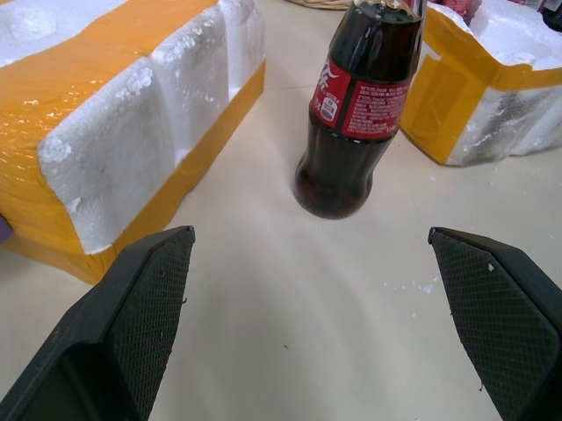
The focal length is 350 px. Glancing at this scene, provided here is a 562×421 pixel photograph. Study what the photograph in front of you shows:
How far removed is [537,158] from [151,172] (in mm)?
343

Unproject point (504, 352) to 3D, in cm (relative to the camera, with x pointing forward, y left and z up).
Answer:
(7.0, -4.5, -2.8)

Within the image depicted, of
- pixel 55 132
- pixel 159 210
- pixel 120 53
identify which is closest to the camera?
pixel 55 132

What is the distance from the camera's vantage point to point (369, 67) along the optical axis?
0.563 ft

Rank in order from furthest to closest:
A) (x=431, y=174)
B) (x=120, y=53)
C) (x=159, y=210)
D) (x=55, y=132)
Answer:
(x=431, y=174)
(x=159, y=210)
(x=120, y=53)
(x=55, y=132)

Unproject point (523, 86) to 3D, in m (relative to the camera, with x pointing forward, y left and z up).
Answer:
(0.238, -0.168, 0.088)

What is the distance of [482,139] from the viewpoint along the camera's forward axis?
28.2 centimetres

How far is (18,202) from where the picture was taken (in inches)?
6.25

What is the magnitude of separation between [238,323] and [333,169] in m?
0.110

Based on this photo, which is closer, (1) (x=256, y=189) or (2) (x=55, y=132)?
(2) (x=55, y=132)

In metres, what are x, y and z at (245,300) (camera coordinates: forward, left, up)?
(0.207, 0.021, -0.052)

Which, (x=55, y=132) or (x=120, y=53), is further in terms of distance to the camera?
(x=120, y=53)

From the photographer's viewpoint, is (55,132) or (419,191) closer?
(55,132)

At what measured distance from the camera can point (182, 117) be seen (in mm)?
218

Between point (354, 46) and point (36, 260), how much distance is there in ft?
0.714

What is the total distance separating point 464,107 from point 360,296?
0.166m

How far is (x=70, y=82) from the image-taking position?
0.159m

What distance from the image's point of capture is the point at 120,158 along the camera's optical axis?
173mm

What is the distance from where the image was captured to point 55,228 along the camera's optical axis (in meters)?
0.170

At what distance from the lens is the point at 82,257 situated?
0.188 meters

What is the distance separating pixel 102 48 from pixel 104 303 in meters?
0.170

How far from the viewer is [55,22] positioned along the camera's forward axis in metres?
0.198
